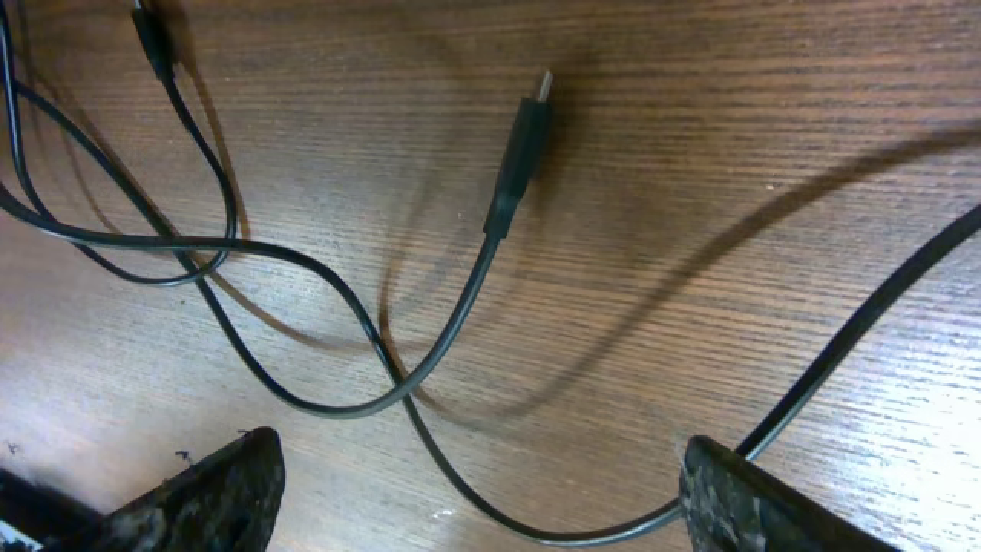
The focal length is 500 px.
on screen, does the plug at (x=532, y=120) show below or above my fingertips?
above

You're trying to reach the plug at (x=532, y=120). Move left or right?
right

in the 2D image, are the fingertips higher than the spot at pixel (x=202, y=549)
yes

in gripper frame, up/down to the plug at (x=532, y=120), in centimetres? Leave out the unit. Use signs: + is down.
-5.5

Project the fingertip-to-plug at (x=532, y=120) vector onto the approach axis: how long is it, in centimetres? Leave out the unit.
5.0

